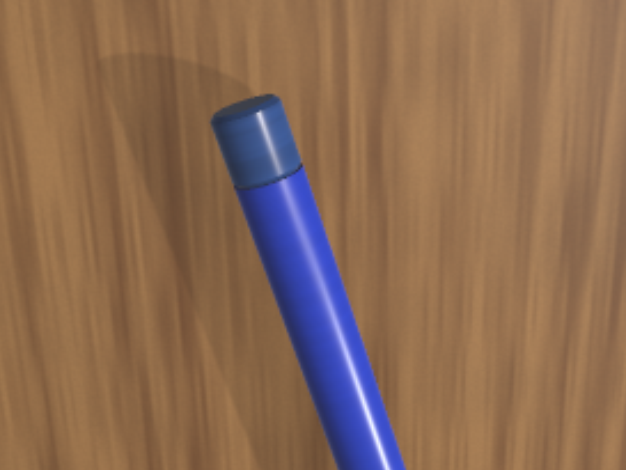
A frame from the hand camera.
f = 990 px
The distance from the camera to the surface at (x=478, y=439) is 8.7 inches.
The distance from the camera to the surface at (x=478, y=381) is 8.5 inches.
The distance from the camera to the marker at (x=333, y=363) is 7.8 inches.
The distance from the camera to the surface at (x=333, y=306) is 7.7 inches.
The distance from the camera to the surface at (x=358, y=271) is 8.2 inches.
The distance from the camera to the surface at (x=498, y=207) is 8.0 inches.
